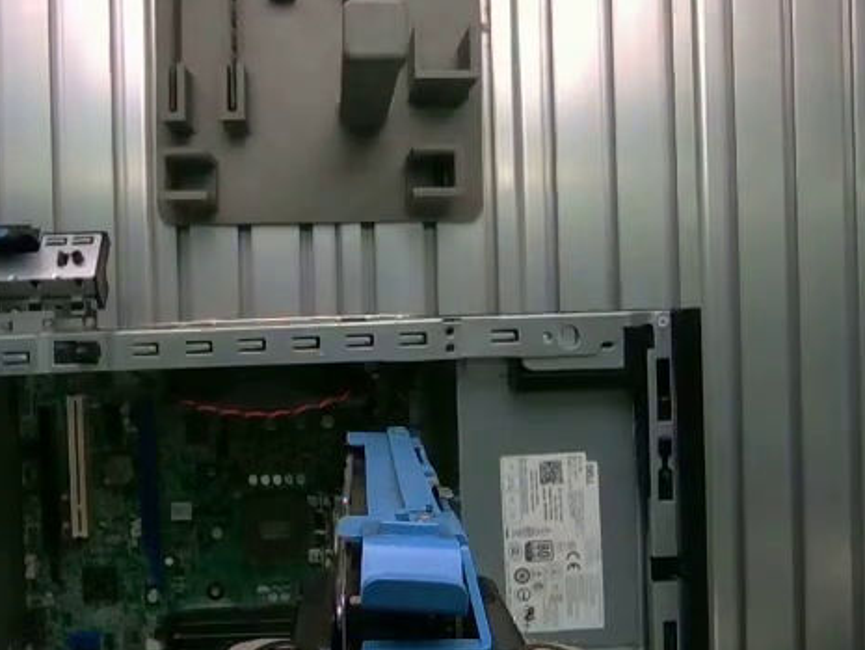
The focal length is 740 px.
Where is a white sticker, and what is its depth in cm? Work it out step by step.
Pixel: (553, 516)
Edge pixels: (548, 454), (556, 631)
Apparent span = √((556 - 548)² + (631 - 454)²) = 177 px
Physical span ≈ 7.7 cm
Depth = focal length · physical span / apparent span = 740 · 7.7 / 177 = 32.2 cm
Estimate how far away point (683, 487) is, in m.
0.308
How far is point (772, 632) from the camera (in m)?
0.478
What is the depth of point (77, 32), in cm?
47.2
